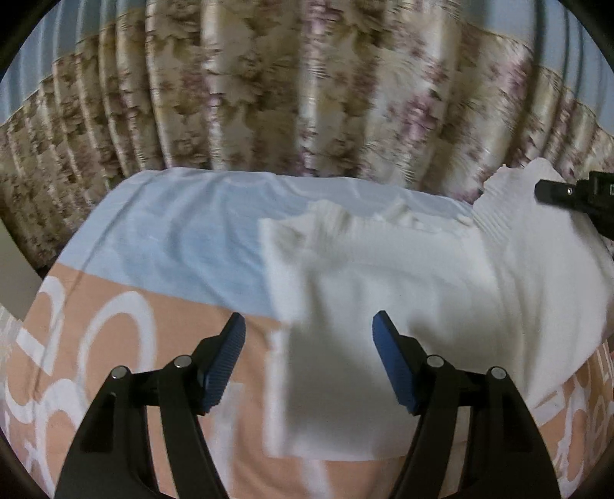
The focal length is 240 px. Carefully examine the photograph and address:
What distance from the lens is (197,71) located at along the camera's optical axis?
408mm

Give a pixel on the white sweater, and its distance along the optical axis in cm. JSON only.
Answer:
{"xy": [403, 299], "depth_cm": 19.9}

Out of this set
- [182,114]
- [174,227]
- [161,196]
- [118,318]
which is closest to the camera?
[118,318]

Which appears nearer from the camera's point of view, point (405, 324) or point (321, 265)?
point (405, 324)

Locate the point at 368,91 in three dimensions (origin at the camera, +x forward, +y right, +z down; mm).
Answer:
(453, 146, -382)

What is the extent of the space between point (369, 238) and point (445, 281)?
10.4 cm

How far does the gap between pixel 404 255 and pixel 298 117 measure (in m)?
0.425

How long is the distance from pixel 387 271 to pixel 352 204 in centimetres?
13.1

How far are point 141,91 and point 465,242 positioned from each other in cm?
75.1

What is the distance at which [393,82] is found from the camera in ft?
1.322

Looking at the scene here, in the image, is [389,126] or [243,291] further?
[389,126]

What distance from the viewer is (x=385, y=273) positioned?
0.723 feet

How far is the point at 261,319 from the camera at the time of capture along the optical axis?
0.198 meters

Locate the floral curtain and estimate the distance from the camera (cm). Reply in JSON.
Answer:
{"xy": [307, 85], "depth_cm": 41.4}

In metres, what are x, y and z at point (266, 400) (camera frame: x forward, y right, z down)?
(0.150, -0.031, 0.111)

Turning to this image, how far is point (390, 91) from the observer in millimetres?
421

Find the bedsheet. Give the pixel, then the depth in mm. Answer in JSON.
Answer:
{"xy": [173, 246], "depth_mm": 242}

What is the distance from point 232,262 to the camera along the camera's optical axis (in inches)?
9.33

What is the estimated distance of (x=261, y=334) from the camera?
0.188 metres

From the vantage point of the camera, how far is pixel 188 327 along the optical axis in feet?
0.599
